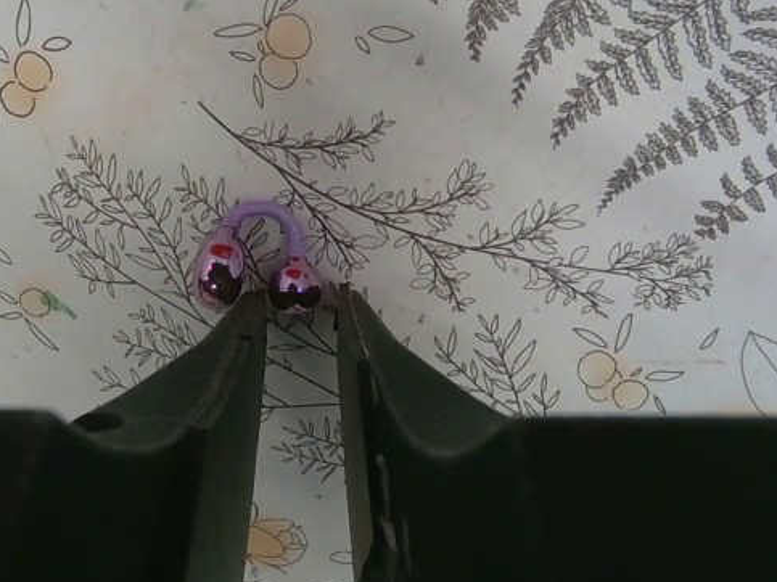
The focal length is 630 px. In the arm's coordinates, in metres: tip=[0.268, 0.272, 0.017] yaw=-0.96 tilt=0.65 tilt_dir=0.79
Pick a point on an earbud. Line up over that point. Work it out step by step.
Earbud: pixel (296, 285)
Spot straight below the gripper: (300, 305)
Offset right in the picture ≈ -0.001 m
Offset up in the picture ≈ 0.006 m
Picture right, in the arm's axes = (cos(yaw), sin(yaw)) = (cos(-0.96), sin(-0.96)) = (0.574, -0.819)
Picture up, in the arm's axes = (-sin(yaw), cos(yaw)) = (0.819, 0.574)
Move = offset right × picture right + offset up × picture up = -0.001 × (0.574, -0.819) + 0.006 × (0.819, 0.574) = (0.004, 0.004) m
New position = tip + move = (0.268, 0.272) + (0.004, 0.004) = (0.272, 0.276) m
Length of the move = √(0.004² + 0.004²) = 0.006 m
Lined up before moving (within 0.02 m)? 0.006 < 0.02, so yes
